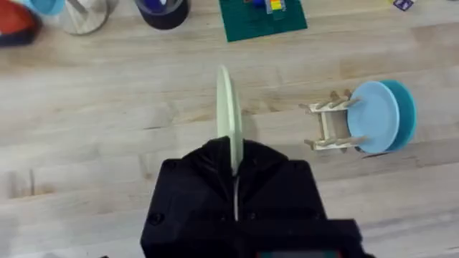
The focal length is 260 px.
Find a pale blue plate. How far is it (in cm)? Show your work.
Position in the image: (374, 114)
Opposite edges: (373, 81), (373, 153)
Span in the image = 153 - 81 = 72 px
Real span: about 11.2 cm
Distance from the camera = focal length * real span / span in the image = 260 * 11.2 / 72 = 40.4 cm
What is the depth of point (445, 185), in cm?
46.3
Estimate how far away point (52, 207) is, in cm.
44.5
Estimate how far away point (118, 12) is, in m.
0.52
